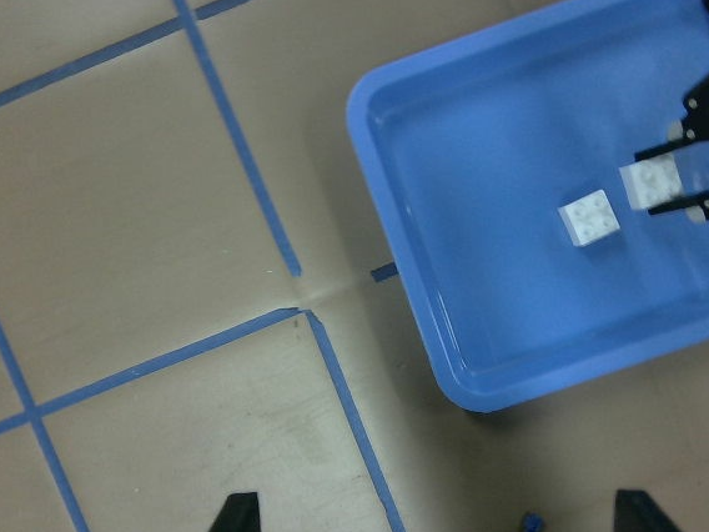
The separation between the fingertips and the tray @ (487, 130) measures thirty-six centimetres.
